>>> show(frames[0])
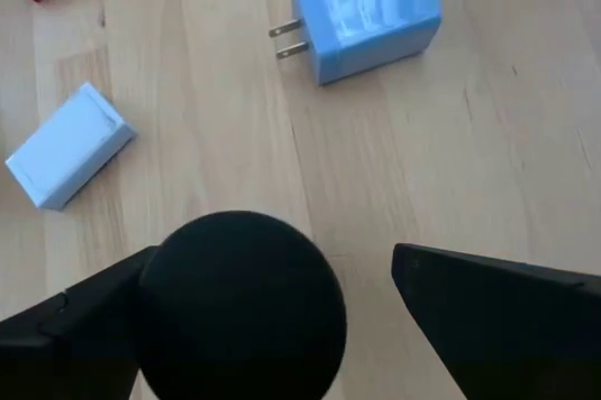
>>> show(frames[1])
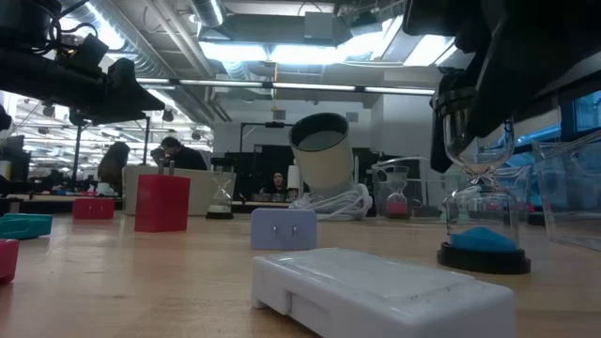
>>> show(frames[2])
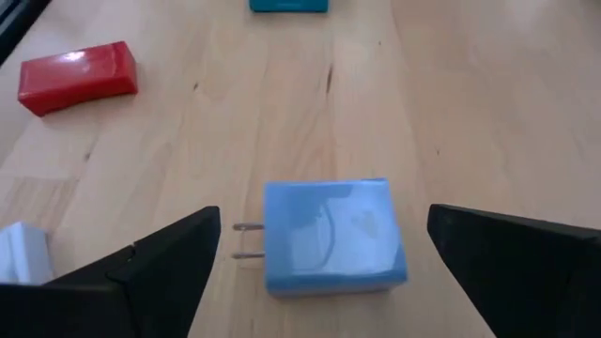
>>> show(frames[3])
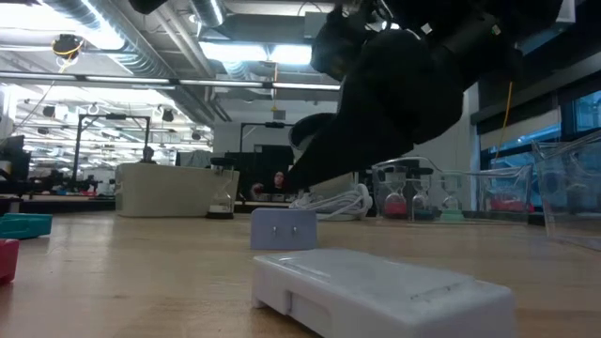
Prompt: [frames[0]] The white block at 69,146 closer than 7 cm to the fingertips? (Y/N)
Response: N

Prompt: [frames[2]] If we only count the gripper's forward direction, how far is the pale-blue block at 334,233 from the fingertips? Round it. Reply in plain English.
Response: Something like 1 cm.

